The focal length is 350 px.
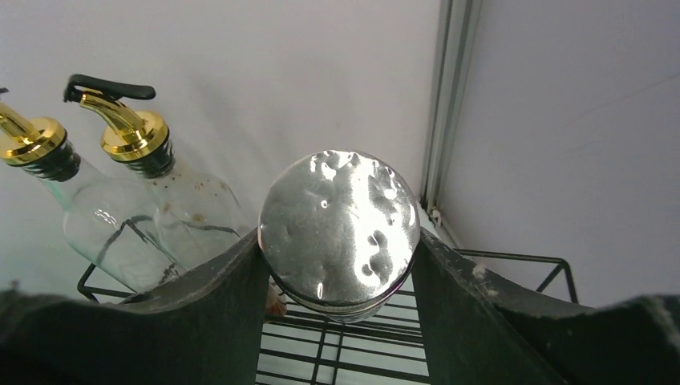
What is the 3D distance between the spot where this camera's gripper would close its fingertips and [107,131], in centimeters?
14.6

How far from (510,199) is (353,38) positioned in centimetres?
27.3

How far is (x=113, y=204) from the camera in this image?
246 mm

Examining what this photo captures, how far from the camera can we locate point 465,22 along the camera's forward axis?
38.5 centimetres

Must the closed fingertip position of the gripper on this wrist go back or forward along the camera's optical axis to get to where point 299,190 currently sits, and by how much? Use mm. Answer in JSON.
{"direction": "back", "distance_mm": 28}

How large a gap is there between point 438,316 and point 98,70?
1.196ft

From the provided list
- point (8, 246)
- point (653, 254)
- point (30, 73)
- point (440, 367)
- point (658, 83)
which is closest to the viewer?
point (440, 367)

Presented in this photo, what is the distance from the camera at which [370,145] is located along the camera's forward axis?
521mm

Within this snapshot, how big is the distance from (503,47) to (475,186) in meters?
0.207

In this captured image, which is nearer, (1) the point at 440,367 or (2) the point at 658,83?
(1) the point at 440,367

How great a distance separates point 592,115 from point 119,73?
424mm

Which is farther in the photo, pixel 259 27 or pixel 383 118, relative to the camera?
pixel 383 118

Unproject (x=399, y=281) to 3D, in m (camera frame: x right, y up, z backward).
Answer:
(0.018, -0.028, -0.110)

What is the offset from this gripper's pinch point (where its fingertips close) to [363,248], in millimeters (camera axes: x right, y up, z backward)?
(7, -1, 37)

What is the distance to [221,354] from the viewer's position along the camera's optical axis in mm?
85

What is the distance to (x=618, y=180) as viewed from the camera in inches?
11.01

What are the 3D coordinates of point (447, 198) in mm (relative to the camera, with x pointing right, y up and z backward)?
(186, -8, -611)

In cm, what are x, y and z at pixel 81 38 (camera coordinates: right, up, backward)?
(-22.5, 13.3, -29.4)

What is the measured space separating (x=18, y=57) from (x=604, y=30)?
18.35 inches

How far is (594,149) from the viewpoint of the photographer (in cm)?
29.2

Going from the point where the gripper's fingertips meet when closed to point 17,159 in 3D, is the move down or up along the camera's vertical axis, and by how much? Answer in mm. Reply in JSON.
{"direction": "up", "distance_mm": 37}

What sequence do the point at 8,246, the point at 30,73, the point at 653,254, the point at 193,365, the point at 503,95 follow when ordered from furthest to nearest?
the point at 8,246 → the point at 503,95 → the point at 30,73 → the point at 653,254 → the point at 193,365

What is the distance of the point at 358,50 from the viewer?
1.300ft

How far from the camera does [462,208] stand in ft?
1.878

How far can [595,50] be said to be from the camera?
0.860ft

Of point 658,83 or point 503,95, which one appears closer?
point 658,83

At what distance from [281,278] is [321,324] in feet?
0.990
